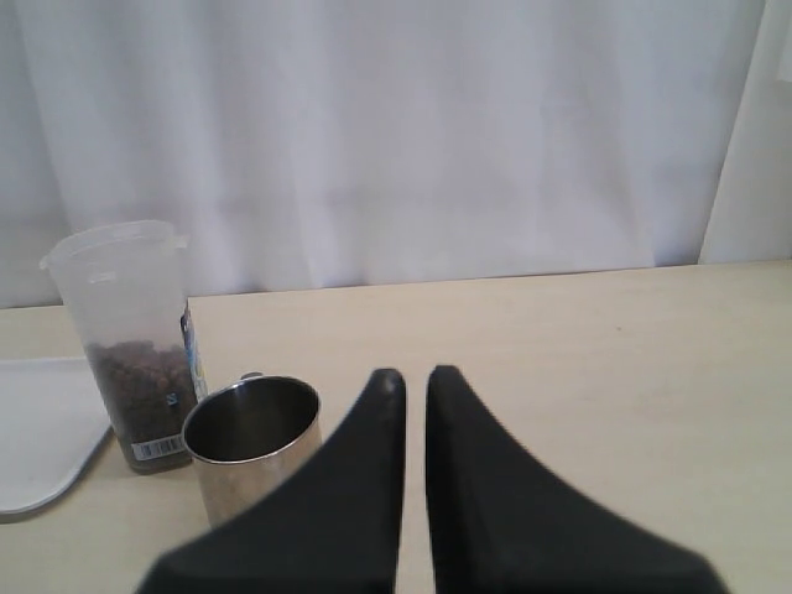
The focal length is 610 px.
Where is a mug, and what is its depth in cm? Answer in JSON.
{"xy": [249, 436], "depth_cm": 42.2}
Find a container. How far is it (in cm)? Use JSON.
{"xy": [116, 277], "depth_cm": 38.9}
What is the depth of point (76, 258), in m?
0.40
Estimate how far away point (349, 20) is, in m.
0.59
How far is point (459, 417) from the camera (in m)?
0.09
